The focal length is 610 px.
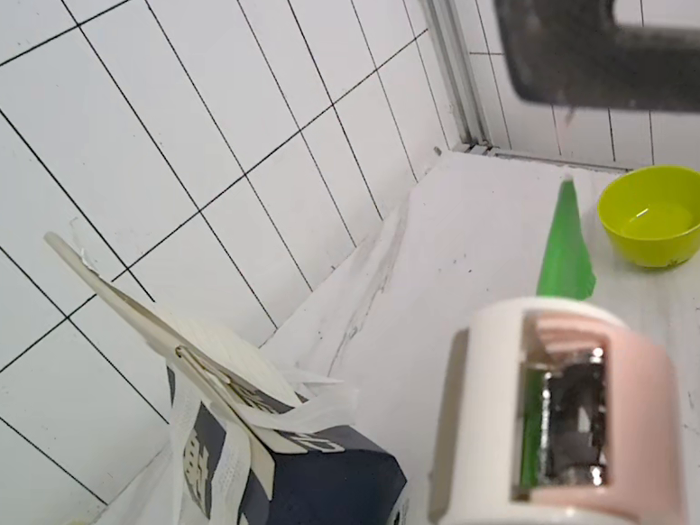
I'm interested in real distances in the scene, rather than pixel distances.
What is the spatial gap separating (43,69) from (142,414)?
27.6 cm

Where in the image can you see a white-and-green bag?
(567, 245)

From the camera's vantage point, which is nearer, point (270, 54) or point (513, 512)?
point (513, 512)

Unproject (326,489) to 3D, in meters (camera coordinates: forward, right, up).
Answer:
(0.325, -0.010, -0.112)

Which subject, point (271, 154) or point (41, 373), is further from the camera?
point (271, 154)

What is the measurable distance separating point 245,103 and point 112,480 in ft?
1.13

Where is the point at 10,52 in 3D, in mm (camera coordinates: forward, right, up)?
(517, -221, 132)

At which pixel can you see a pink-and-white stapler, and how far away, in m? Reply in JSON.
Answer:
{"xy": [564, 444], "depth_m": 0.074}

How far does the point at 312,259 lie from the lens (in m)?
0.72

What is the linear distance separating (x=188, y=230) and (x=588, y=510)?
1.907 feet

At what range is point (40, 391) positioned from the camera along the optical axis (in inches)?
22.12

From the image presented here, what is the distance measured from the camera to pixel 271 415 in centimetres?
34.1

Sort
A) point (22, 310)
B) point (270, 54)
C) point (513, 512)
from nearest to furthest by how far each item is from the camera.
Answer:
point (513, 512)
point (22, 310)
point (270, 54)

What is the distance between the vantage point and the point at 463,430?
0.08m

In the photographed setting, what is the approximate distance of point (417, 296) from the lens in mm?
616

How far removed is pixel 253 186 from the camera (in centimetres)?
66.3

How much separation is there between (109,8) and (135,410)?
31.5 cm

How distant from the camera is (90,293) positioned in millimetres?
576

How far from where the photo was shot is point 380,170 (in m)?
0.78
